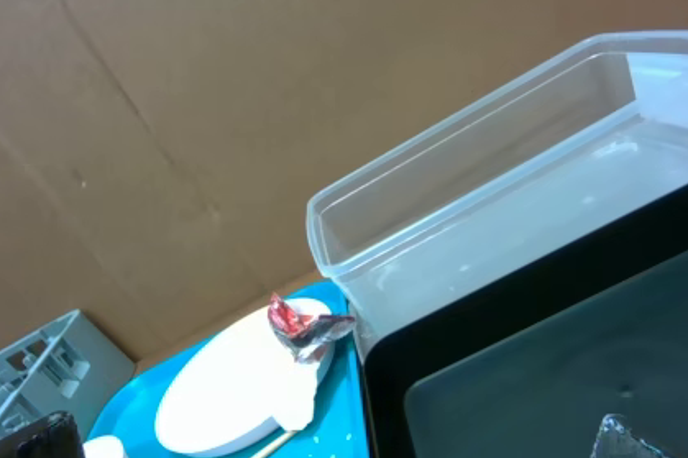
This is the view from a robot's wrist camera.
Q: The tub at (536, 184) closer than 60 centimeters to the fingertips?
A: Yes.
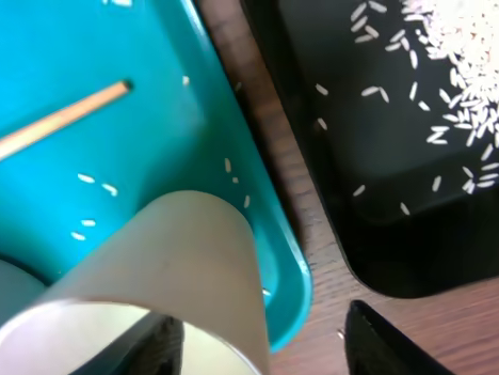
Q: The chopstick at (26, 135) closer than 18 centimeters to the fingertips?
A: Yes.
